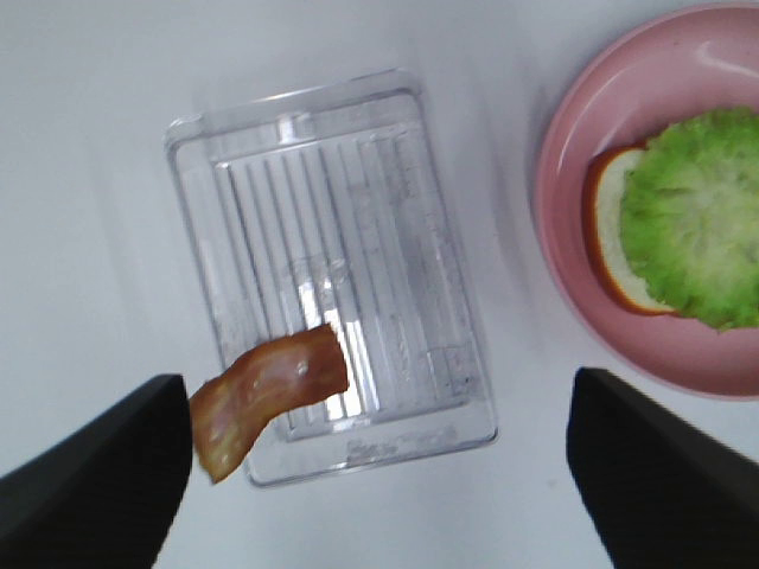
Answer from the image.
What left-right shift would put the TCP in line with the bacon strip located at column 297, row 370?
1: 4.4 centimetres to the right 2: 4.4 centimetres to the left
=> 2
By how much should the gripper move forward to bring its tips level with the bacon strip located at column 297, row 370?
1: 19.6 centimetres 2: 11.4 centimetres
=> 1
